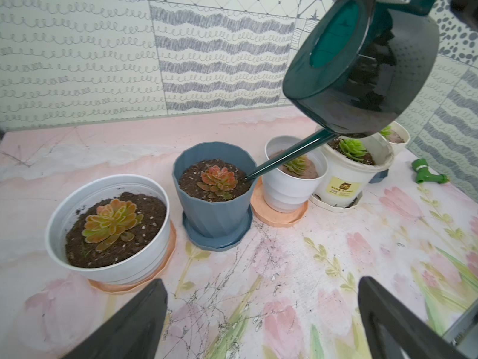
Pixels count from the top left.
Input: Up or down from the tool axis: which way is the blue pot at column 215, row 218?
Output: Down
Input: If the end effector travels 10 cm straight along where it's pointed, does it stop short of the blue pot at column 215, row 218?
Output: Yes
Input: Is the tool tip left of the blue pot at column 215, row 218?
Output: No
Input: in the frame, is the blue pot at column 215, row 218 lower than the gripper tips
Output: No
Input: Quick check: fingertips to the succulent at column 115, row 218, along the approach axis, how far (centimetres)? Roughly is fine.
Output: 14 cm
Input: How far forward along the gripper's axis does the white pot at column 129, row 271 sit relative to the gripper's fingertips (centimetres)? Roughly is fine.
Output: 11 cm
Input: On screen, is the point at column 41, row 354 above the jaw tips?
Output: No
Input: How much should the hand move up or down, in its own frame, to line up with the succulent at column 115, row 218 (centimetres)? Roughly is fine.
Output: Down 7 cm
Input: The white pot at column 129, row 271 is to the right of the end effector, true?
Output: No
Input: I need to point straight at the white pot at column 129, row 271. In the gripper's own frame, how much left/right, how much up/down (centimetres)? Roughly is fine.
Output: Left 16 cm, down 12 cm
